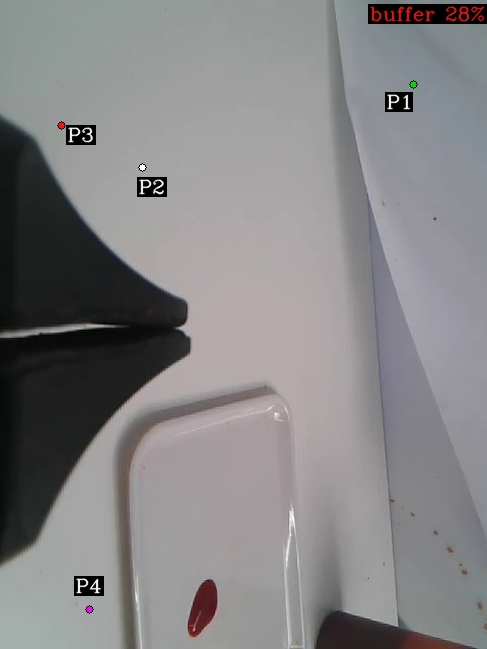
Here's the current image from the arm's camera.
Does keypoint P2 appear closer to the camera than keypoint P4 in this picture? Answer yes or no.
no
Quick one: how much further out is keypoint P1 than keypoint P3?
approximately 29.8cm
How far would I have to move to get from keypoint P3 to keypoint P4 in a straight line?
approximately 29.1cm
